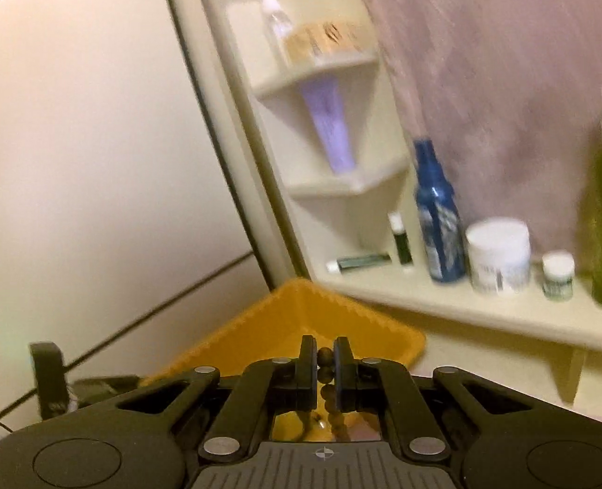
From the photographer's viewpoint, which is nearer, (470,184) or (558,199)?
(558,199)

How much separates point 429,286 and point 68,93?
1.911 ft

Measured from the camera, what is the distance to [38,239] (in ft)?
1.39

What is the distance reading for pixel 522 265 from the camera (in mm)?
272

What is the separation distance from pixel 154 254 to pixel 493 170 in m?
0.49

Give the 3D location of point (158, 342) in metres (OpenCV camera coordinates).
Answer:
(-0.244, 0.164, 0.545)

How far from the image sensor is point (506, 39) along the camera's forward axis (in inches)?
8.89

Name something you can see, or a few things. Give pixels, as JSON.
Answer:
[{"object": "brown bead necklace", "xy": [327, 382]}]

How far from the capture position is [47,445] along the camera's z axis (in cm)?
4.5

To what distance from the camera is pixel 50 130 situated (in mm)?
416

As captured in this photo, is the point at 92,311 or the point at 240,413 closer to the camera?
the point at 240,413

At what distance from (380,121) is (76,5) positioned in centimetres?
54.5

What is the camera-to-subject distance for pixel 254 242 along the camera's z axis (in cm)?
65.4

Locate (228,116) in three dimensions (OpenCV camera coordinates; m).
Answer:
(-0.121, -0.211, 0.544)

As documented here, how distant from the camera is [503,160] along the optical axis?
0.28 metres

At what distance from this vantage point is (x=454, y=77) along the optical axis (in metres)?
0.28

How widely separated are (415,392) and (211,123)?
0.59 metres
